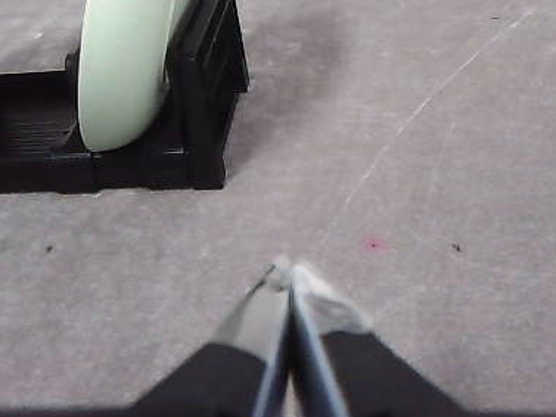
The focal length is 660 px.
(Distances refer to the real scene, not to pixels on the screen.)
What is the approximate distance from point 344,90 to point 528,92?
0.368 ft

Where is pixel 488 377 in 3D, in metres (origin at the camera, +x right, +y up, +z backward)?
(0.077, -0.062, -0.248)

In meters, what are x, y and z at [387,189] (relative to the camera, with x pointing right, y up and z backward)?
(0.056, 0.010, -0.339)

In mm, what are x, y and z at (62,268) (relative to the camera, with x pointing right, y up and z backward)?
(-102, -28, -323)

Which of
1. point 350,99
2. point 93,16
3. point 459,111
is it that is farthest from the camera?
point 350,99

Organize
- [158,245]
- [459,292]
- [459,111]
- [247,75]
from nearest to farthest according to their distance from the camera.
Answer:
[459,292] < [158,245] < [459,111] < [247,75]

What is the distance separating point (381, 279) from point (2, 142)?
0.26 m

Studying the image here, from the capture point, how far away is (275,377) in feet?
0.34

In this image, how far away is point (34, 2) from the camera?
2.028ft

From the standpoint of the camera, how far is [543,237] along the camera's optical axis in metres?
0.30

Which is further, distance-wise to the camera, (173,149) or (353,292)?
(173,149)

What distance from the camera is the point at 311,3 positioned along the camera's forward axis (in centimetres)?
53.9

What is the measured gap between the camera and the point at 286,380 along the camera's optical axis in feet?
0.39

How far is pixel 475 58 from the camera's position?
43.3 centimetres

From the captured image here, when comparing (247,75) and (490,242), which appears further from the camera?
(247,75)

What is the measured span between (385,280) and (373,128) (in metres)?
0.12

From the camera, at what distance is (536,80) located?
15.81 inches

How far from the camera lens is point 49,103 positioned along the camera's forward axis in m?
0.45

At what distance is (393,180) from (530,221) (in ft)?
0.23

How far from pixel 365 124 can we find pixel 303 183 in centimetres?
6.5

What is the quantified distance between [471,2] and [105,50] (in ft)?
1.10

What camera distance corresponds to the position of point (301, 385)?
11.1 centimetres

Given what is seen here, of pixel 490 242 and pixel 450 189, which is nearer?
pixel 490 242
